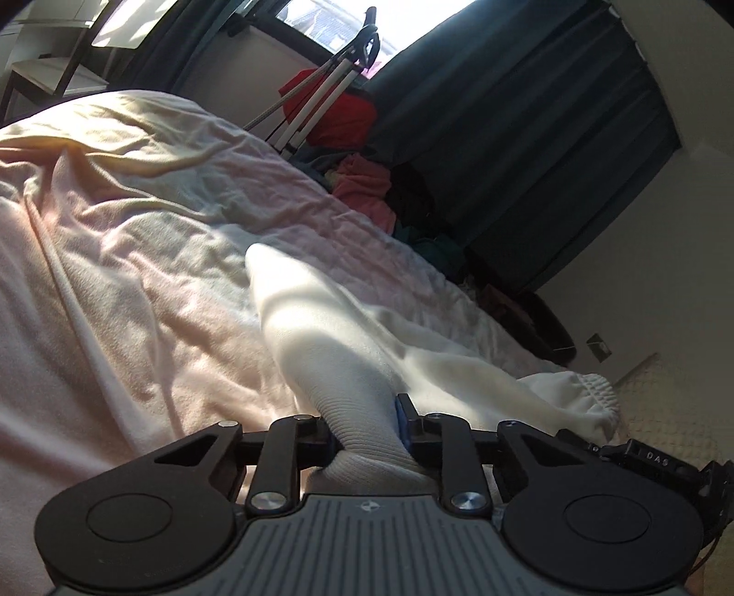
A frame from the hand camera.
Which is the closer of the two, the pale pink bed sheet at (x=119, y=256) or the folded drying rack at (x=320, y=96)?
pale pink bed sheet

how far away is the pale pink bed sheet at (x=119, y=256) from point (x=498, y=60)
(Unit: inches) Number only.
74.0

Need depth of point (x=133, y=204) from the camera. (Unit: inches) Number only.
10.5

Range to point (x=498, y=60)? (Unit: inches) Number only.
50.5

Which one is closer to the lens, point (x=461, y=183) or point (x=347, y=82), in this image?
point (x=347, y=82)

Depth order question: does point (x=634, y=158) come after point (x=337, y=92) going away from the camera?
Yes

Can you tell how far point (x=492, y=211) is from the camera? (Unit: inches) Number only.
69.7

